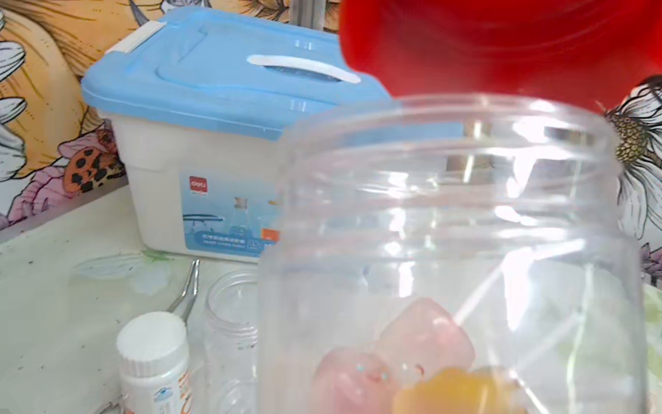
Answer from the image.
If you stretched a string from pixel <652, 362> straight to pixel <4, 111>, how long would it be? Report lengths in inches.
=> 27.9 inches
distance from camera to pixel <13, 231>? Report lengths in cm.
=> 59.9 centimeters
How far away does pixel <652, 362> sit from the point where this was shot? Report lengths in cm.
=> 47.7 centimeters
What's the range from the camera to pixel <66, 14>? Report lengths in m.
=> 0.571 meters
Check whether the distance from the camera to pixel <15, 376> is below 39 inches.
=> Yep
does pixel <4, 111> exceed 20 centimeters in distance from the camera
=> Yep
